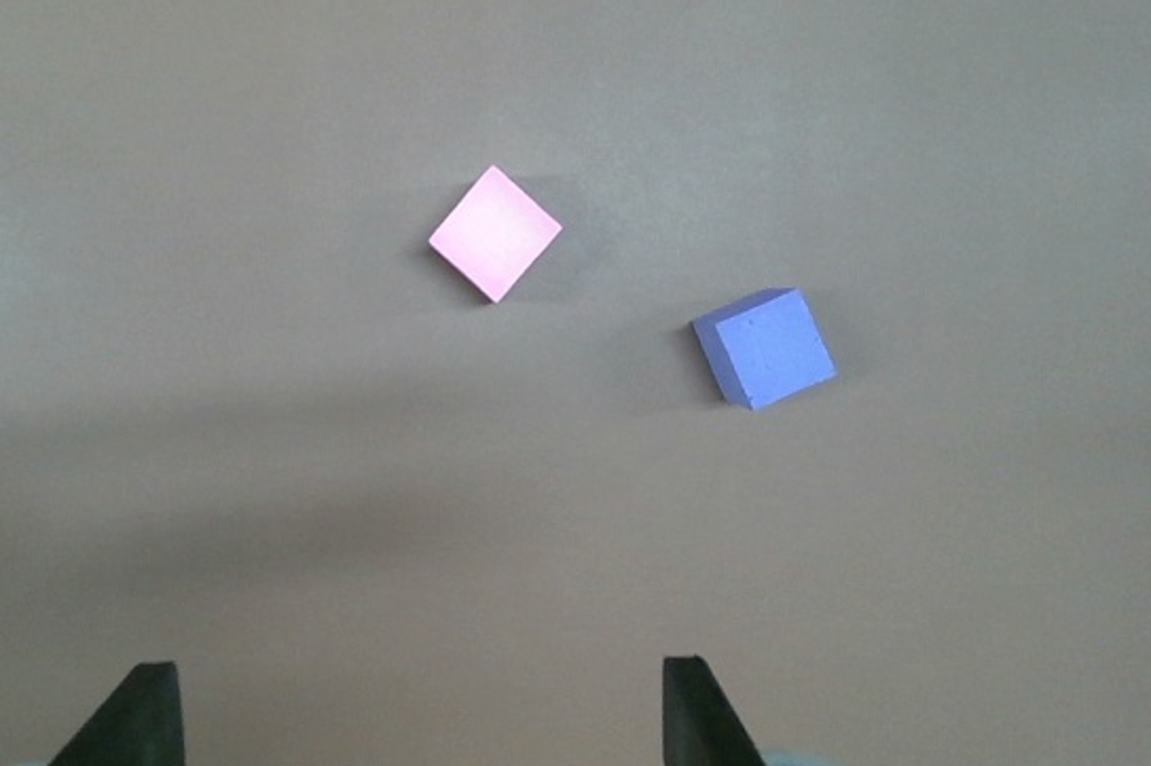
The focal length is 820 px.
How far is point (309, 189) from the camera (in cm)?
56.5
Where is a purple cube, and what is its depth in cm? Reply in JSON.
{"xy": [762, 345], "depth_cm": 51.7}
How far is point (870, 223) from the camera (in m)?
0.57
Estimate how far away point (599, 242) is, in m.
0.57
